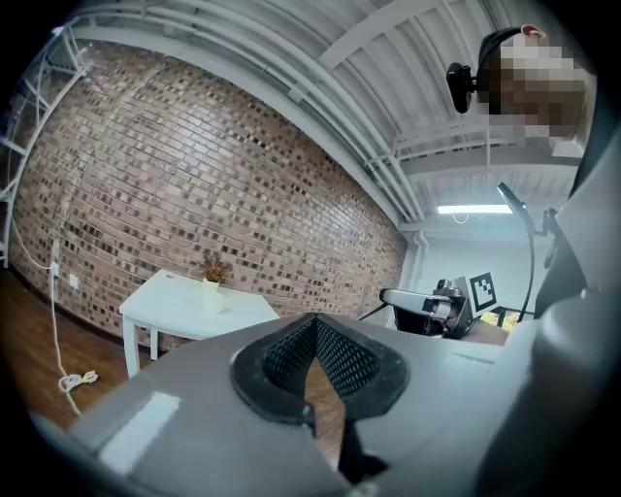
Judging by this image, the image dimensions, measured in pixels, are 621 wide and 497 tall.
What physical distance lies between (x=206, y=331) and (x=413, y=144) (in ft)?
7.395

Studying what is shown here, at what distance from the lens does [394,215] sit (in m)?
2.560

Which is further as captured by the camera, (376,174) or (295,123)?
(376,174)

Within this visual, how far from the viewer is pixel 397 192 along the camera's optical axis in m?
1.878

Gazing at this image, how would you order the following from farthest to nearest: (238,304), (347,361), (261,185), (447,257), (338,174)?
(447,257) → (338,174) → (261,185) → (238,304) → (347,361)

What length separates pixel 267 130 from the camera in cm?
106.8

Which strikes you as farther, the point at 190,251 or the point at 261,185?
the point at 261,185

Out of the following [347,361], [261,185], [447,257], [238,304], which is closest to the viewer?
[347,361]

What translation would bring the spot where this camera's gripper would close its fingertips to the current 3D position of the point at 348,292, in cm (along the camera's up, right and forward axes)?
(-58.2, 48.0, 177.8)

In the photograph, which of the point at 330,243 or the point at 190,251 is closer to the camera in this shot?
the point at 190,251

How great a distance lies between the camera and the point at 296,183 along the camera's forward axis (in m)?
1.300

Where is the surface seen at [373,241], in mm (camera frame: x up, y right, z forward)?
(68, 929, 2151)

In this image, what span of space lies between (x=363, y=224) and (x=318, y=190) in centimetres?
86.4

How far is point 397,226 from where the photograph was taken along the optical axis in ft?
8.799

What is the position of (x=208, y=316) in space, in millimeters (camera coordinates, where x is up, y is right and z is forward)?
(-334, -489, 559)

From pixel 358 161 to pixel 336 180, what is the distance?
1.921 ft

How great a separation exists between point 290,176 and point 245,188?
0.439 metres

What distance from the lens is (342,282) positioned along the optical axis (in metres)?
1.785

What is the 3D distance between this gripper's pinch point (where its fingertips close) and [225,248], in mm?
1097

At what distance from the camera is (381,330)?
7.5cm

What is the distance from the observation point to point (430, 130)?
1.104 meters

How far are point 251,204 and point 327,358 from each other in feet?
3.873

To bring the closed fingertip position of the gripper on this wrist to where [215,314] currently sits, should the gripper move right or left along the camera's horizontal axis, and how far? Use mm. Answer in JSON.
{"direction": "left", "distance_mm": 486}

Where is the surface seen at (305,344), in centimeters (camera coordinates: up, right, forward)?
(-6.5, -0.5, 8.5)

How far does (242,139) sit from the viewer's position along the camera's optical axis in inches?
37.75

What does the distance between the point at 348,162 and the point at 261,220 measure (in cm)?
135.4

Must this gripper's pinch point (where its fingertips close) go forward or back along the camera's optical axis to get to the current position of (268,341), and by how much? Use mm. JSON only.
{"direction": "back", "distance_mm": 44}
